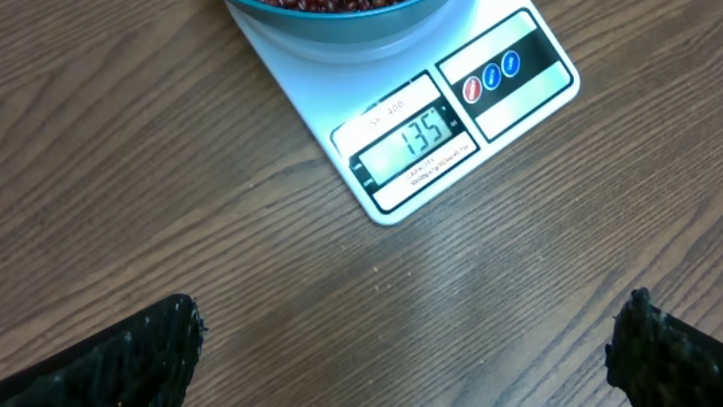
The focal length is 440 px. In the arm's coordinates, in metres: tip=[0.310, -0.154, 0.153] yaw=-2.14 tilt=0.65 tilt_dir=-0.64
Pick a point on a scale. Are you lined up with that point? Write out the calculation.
Scale: pixel (417, 100)
Going straight down, the gripper lands at: (395, 276)
Offset right in the image: about 0.009 m
Offset up in the image: about 0.099 m
Image right, in the arm's axes = (cos(yaw), sin(yaw)) = (cos(-2.14), sin(-2.14)) = (-0.539, -0.842)
Image up, in the arm's axes = (-sin(yaw), cos(yaw)) = (0.842, -0.539)
Move = offset right * image right + offset up * image up = 0.009 * (-0.539, -0.842) + 0.099 * (0.842, -0.539) = (0.079, -0.061) m
New position = tip + move = (0.310, -0.154) + (0.079, -0.061) = (0.389, -0.215) m
Length of the move = sqrt(0.079^2 + (-0.061)^2) = 0.100 m
Lined up (within 0.02 m)? 0.100 >= 0.02, so no
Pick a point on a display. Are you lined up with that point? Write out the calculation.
Display: pixel (407, 144)
Going straight down, the gripper lands at: (395, 276)
Offset right in the image: about 0.005 m
Offset up in the image: about 0.074 m
Image right, in the arm's axes = (cos(yaw), sin(yaw)) = (cos(-2.14), sin(-2.14)) = (-0.539, -0.842)
Image up, in the arm's axes = (-sin(yaw), cos(yaw)) = (0.842, -0.539)
Move = offset right * image right + offset up * image up = 0.005 * (-0.539, -0.842) + 0.074 * (0.842, -0.539) = (0.060, -0.044) m
New position = tip + move = (0.310, -0.154) + (0.060, -0.044) = (0.370, -0.198) m
Length of the move = sqrt(0.060^2 + (-0.044)^2) = 0.074 m
Lined up (within 0.02 m)? 0.074 >= 0.02, so no
